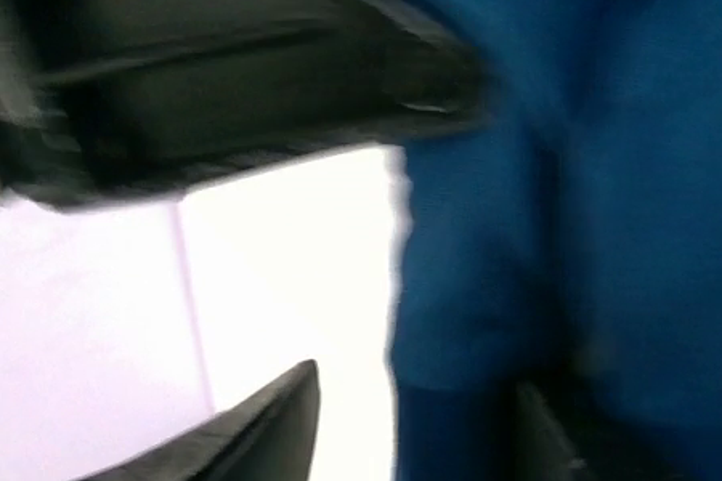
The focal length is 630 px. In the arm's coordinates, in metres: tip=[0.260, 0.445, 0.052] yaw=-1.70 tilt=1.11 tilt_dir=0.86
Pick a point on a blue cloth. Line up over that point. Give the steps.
Blue cloth: at (689, 202)
Going straight down, the gripper lands at: (504, 352)
Offset right in the picture: about 0.056 m
Offset up in the picture: about 0.050 m
Picture right, in the arm's axes = (cos(yaw), sin(yaw)) = (cos(-1.70), sin(-1.70)) = (-0.129, -0.992)
Picture up, in the arm's axes = (-sin(yaw), cos(yaw)) = (0.992, -0.129)
Move = offset right * picture right + offset up * picture up = 0.056 * (-0.129, -0.992) + 0.050 * (0.992, -0.129) = (0.042, -0.062) m
New position = tip + move = (0.260, 0.445) + (0.042, -0.062) = (0.302, 0.383) m
Length of the move = sqrt(0.042^2 + (-0.062)^2) = 0.075 m
Lined up before moving (within 0.02 m)? 0.075 >= 0.02, so no
